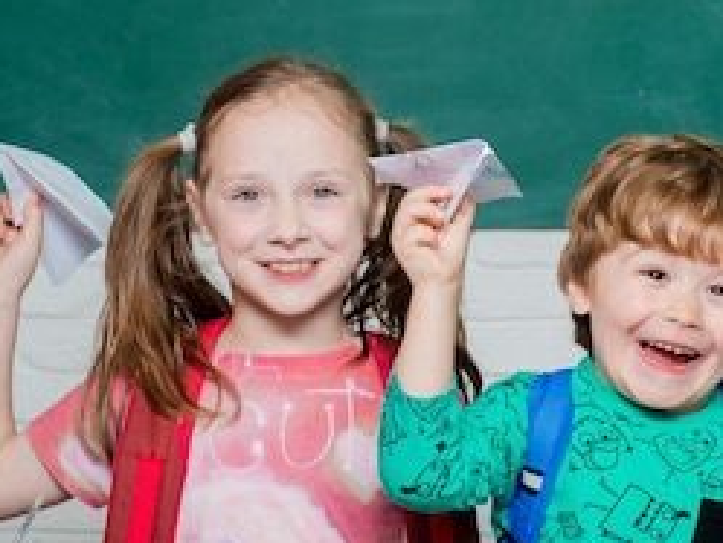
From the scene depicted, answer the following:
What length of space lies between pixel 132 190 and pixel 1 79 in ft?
3.56

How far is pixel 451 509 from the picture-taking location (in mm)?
1997

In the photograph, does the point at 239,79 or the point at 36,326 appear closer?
the point at 239,79

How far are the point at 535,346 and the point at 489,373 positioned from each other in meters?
0.08

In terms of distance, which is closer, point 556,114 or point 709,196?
point 709,196

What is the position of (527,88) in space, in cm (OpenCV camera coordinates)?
(24, -27, 331)

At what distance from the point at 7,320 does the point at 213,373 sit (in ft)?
0.65

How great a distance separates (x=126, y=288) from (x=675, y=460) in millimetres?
620

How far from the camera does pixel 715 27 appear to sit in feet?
10.8

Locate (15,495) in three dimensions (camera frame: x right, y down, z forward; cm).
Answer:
(-33, 21, 222)

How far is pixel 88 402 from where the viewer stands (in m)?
2.21

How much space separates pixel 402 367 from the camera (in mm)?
1808

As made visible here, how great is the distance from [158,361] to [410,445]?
1.43ft

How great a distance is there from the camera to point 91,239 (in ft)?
7.11

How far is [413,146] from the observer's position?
7.45ft

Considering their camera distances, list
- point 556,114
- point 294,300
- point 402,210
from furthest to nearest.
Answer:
1. point 556,114
2. point 294,300
3. point 402,210

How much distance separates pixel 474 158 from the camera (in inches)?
70.1

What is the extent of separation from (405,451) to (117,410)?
0.46 m

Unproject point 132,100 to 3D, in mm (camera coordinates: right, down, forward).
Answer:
(-332, -249, 3328)

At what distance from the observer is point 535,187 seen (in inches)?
130

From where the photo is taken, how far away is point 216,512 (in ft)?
7.03

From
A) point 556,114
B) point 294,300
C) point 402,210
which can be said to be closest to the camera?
point 402,210

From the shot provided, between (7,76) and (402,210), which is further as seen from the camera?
(7,76)
